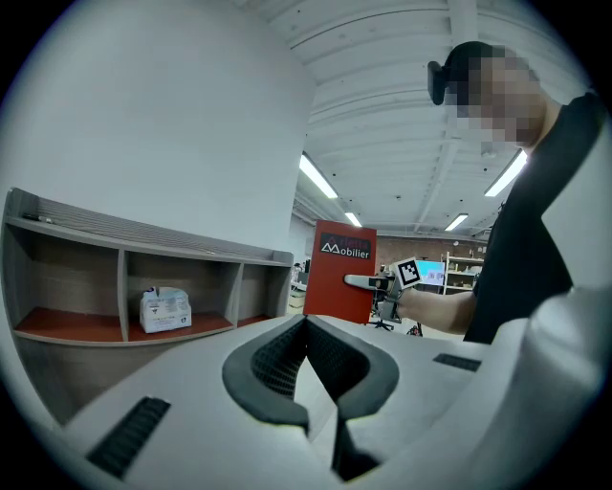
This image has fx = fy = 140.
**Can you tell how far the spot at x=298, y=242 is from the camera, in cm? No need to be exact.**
487

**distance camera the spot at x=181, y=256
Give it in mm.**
273

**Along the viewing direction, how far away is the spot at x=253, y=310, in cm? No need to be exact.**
62

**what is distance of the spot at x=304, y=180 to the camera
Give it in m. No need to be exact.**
2.95

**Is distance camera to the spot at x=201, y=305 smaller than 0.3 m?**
no

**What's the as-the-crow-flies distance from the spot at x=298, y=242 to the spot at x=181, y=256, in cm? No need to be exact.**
460

